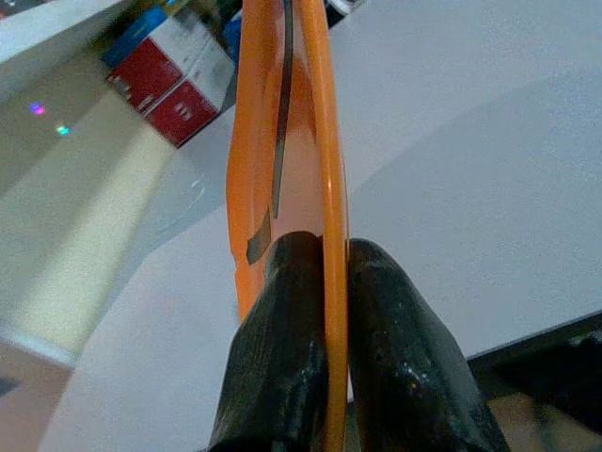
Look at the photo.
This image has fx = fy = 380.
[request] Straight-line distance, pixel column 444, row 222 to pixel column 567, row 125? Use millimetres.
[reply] 93
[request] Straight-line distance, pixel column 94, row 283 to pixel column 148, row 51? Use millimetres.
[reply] 488
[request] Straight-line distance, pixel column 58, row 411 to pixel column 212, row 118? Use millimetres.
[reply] 622
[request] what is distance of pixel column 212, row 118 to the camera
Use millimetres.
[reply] 850
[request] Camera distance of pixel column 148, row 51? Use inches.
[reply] 31.3
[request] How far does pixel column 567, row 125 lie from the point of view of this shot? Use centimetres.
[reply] 23.1
